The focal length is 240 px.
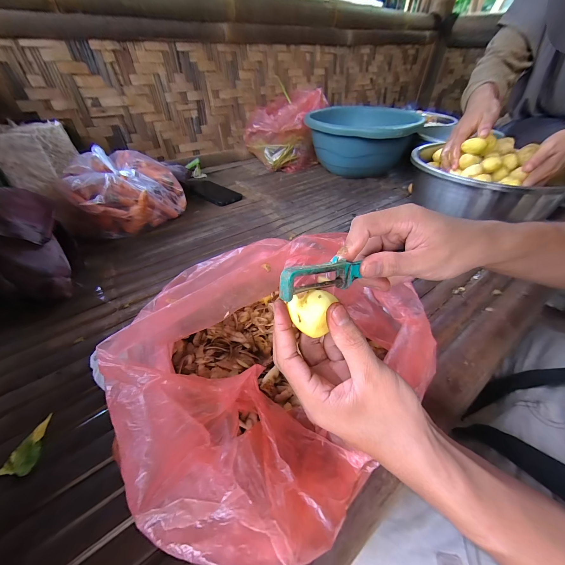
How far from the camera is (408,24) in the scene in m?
1.037

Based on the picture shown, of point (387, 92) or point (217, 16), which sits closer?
point (217, 16)

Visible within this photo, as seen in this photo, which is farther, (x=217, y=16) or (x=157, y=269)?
(x=217, y=16)

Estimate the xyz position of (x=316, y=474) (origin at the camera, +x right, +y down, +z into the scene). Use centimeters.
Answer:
(2.7, 15.1, 19.2)

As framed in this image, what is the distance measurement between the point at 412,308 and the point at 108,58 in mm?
858

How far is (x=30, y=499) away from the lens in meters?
0.223

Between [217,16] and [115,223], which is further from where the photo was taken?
[217,16]

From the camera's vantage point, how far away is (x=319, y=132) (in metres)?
0.699

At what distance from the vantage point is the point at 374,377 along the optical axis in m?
0.161

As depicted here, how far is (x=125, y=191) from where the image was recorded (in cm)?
47.3

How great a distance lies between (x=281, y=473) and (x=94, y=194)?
563mm

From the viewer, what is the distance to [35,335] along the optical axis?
35.1 centimetres

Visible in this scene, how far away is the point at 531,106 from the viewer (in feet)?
2.156

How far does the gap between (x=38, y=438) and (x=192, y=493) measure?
0.820 ft

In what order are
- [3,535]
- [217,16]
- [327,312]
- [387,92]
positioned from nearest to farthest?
[327,312] < [3,535] < [217,16] < [387,92]

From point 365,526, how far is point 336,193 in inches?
26.72

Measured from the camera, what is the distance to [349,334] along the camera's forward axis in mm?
167

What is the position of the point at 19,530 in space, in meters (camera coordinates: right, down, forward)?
(-0.225, 0.212, 0.208)

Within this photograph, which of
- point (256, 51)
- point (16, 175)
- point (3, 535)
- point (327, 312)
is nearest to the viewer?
point (327, 312)

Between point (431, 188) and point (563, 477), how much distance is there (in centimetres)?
48.8

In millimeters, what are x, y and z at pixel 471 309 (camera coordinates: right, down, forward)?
(292, 42, 378)

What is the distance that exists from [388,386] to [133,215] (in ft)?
1.772

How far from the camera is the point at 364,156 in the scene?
695 millimetres
